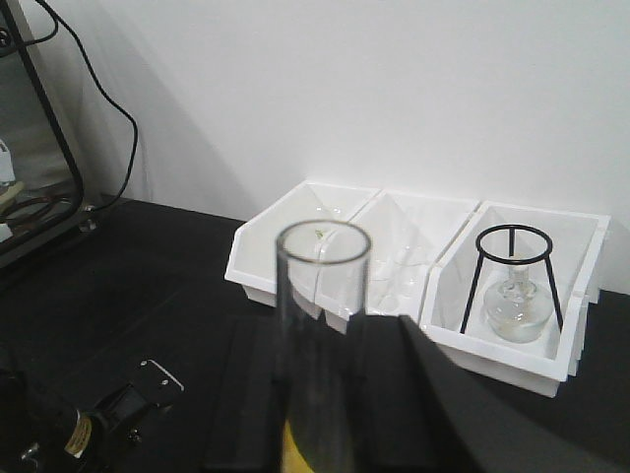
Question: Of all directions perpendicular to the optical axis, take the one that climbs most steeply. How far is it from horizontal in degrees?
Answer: 60

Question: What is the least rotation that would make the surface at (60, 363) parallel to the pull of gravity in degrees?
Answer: 90

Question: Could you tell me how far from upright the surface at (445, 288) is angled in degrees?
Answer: 7

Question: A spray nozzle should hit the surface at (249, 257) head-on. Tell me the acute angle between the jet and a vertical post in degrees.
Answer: 85

